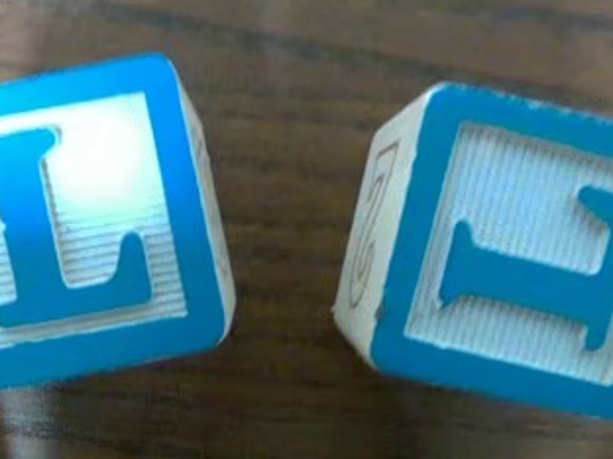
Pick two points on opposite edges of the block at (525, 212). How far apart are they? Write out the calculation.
Real size ≈ 3.0 cm
Edge pixels: (483, 394), (550, 107)
Apparent size = sqrt((550 - 483)^2 + (394 - 107)^2) = 295 px
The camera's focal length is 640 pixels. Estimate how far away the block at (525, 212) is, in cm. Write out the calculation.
Depth = focal length * real size / apparent size = 640 * 3.0 / 295 = 6.5 cm
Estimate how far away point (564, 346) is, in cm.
6.6
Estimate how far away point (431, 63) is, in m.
0.09
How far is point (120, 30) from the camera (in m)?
0.09
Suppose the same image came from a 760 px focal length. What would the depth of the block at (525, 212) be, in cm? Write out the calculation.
Depth = focal length * real size / apparent size = 760 * 3.0 / 295 = 7.7 cm
